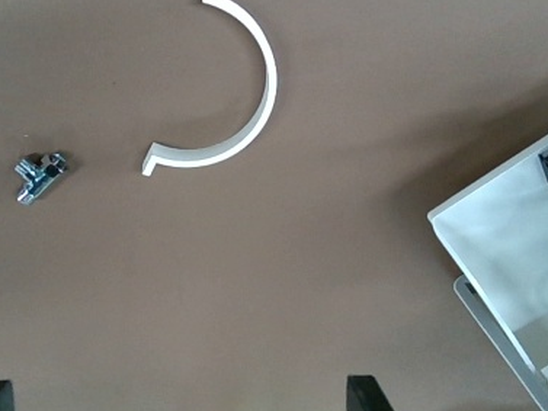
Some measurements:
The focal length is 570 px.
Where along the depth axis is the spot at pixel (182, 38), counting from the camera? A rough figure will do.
Depth: 49 centimeters.
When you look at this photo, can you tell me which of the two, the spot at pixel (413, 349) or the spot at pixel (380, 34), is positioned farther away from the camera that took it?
The spot at pixel (413, 349) lies farther out.
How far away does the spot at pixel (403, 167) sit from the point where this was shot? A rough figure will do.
Somewhere near 58 centimeters.
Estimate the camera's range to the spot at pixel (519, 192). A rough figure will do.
The spot at pixel (519, 192) sits about 51 centimeters away.
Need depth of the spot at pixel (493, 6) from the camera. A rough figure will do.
I'd estimate 51 centimeters.
